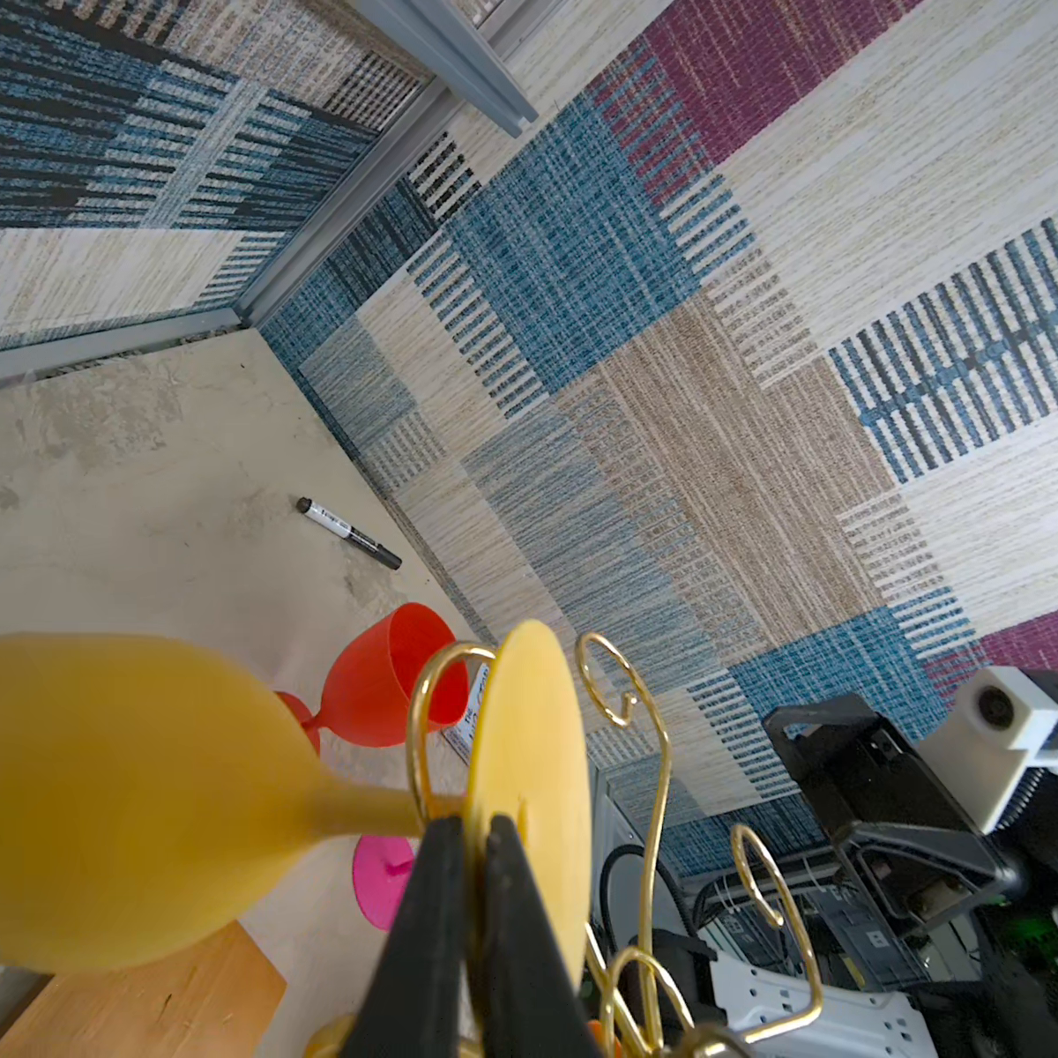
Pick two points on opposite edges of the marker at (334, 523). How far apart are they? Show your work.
Physical span ≈ 14.1 cm
Endpoints: (298, 500), (399, 565)
Span in the image = √((399 - 298)² + (565 - 500)²) = 120 px
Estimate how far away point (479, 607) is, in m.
0.841
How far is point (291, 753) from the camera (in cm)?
14.7
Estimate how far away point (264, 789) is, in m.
0.137
